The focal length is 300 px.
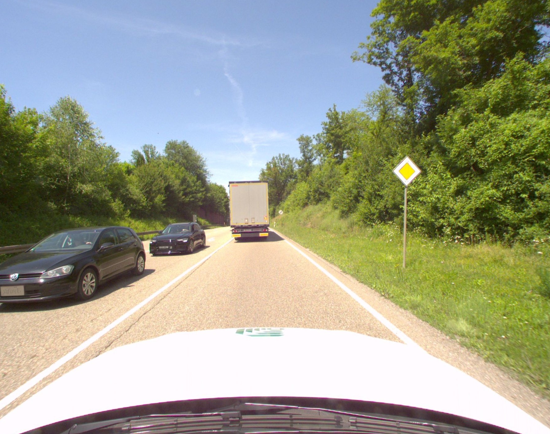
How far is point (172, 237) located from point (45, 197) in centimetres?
1515

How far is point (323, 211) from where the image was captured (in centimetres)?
2737

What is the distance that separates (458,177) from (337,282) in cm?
843

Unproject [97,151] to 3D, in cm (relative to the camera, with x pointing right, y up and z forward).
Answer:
(-1411, 513, 2282)

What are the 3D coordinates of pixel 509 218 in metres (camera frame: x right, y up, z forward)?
(6.93, -0.05, 9.42)

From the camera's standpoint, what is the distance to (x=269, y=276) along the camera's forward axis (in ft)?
24.7

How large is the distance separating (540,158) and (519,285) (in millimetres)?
5132

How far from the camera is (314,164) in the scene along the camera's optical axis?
70.0 metres

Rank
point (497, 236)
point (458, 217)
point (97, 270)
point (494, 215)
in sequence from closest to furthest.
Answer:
point (97, 270)
point (497, 236)
point (494, 215)
point (458, 217)

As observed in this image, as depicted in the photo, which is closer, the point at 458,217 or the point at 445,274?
the point at 445,274

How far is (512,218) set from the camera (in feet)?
30.7

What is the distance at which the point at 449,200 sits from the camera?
1131 cm

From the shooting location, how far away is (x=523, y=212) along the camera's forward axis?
29.8 feet

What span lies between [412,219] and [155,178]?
34.4 m

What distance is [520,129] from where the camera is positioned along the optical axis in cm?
933

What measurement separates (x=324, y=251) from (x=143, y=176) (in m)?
33.5

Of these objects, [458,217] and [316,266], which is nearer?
[316,266]

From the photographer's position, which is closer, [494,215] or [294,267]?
[294,267]

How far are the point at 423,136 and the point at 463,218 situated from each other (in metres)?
5.54

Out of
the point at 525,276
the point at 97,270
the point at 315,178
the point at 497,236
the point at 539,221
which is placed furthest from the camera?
the point at 315,178

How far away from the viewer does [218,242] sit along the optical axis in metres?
20.3

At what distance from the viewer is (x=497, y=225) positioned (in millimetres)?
10053

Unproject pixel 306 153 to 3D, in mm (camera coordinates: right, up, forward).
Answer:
(5676, 11765, 57080)
